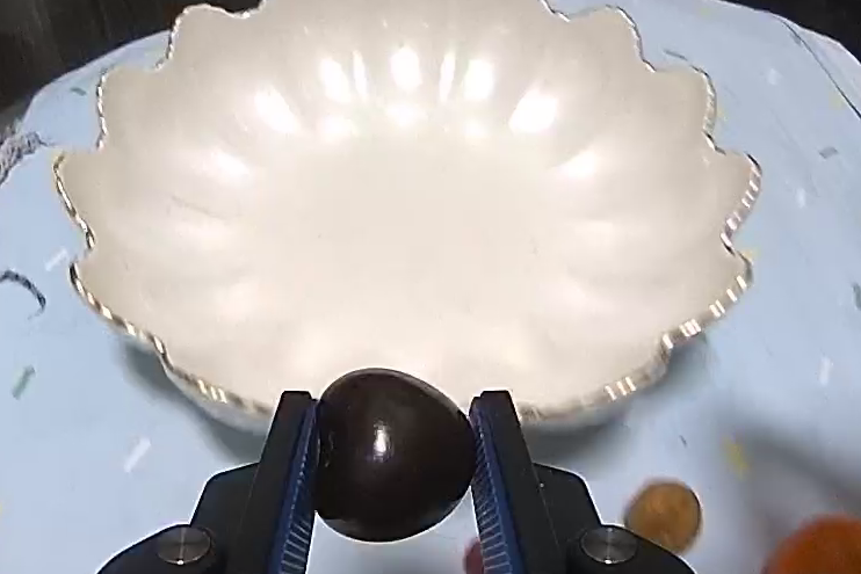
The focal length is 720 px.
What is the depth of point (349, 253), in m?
0.318
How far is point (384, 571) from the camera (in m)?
0.224
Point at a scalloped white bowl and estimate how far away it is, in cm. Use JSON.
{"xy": [402, 186], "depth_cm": 34.7}
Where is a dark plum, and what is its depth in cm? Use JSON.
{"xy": [396, 470], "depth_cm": 10.8}
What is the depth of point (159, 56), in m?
0.432
